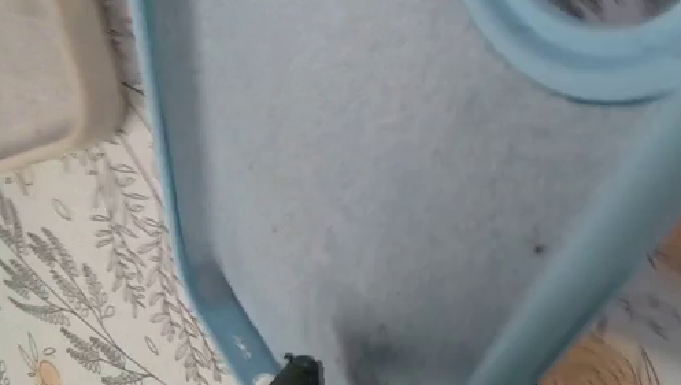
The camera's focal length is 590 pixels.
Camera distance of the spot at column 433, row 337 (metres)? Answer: 0.120 metres
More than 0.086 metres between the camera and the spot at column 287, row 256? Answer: yes
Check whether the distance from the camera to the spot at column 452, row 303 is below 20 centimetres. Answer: yes
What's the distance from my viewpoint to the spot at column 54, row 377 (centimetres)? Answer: 19.9 centimetres
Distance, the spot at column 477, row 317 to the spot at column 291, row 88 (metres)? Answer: 0.060 metres
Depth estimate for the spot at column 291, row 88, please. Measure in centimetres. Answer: 12.3 centimetres
